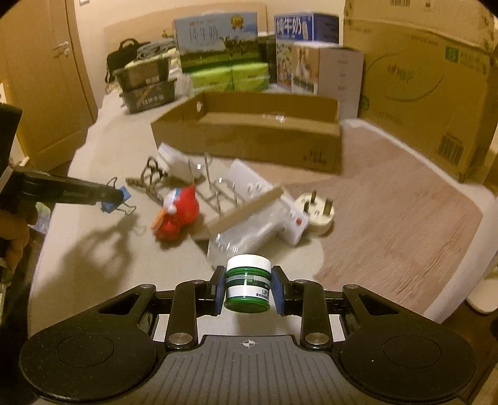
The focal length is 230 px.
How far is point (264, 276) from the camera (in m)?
0.120
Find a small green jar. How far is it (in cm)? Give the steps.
Pixel: (248, 272)
Edges: (246, 313), (249, 254)
Span in pixels = sqrt((249 - 246)**2 + (313 - 254)**2) = 59 px
Actual span ~ 3.2 cm
Distance from the camera = focal length * actual span / span in pixels = 230 * 3.2 / 59 = 12.5 cm
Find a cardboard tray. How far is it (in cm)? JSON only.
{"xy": [291, 130], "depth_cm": 31.4}
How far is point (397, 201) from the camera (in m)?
0.292
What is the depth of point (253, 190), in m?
0.294
